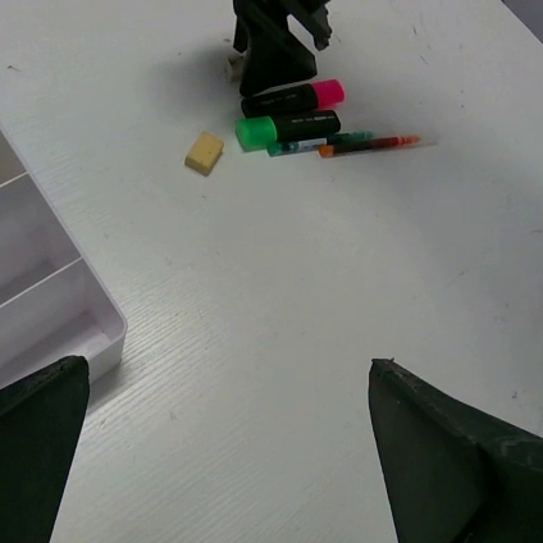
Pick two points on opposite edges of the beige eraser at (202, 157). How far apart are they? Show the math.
Real span ≈ 3.7 cm
Opposite edges: (195, 170), (215, 135)
Span in pixels = √((215 - 195)² + (170 - 135)²) = 40 px
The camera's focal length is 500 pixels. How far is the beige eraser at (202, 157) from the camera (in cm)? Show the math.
Depth = focal length · real span / span in pixels = 500 · 3.7 / 40 = 46.2 cm
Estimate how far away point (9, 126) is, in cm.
41.2
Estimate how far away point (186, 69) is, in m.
0.477
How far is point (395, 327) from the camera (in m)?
0.436
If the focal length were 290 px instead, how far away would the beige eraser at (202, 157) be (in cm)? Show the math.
Depth = focal length · real span / span in pixels = 290 · 3.7 / 40 = 26.8 cm
